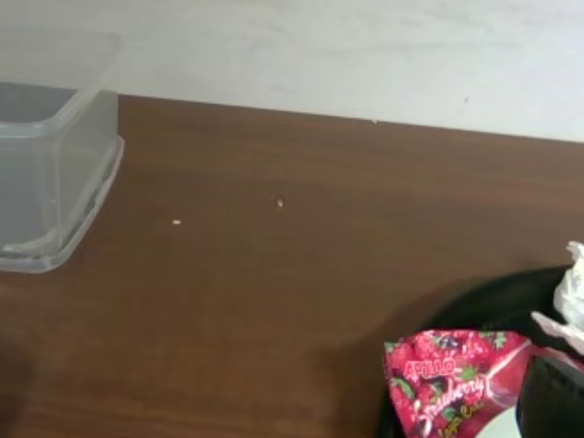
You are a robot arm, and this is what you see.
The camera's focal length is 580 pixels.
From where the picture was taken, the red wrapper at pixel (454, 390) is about 30 centimetres away.
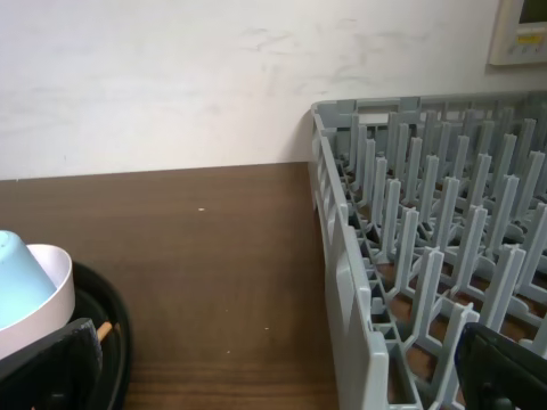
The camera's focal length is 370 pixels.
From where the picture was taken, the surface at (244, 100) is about 59 centimetres away.
